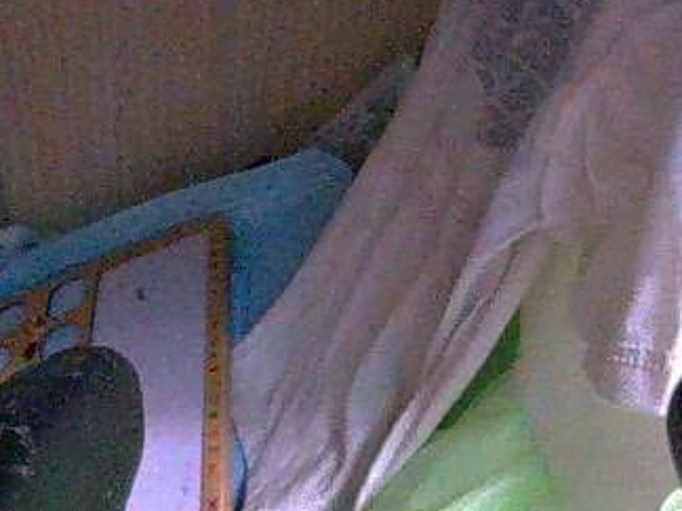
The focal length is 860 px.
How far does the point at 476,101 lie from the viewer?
0.40m

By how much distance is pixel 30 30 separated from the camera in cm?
58.5

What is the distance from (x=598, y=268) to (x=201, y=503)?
0.915ft

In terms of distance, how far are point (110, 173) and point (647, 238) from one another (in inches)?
19.45

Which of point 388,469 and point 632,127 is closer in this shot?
point 632,127

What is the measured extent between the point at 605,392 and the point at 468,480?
0.363ft

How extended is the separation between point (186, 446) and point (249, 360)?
0.211 feet

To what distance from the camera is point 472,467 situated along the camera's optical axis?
1.100 feet

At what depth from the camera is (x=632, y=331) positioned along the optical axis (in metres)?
0.22

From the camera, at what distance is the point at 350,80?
0.60 meters

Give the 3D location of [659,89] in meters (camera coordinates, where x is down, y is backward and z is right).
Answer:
(-0.045, -0.236, 0.087)

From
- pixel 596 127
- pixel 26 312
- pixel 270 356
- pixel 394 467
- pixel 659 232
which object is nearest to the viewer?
pixel 659 232

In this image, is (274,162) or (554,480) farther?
(274,162)

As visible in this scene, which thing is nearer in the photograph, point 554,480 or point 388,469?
point 554,480

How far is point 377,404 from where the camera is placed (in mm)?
404

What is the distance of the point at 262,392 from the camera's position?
49.2 centimetres

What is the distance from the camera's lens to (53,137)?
0.63 meters

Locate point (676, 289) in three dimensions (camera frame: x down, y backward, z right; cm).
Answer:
(0.9, -21.6, 8.5)

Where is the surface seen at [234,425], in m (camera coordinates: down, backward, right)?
(0.099, -0.490, -0.061)

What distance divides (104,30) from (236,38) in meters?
0.09

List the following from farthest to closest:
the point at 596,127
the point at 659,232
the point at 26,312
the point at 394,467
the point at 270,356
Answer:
the point at 26,312, the point at 270,356, the point at 394,467, the point at 596,127, the point at 659,232

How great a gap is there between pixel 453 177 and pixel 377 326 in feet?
0.27

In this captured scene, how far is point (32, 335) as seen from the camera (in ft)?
1.90
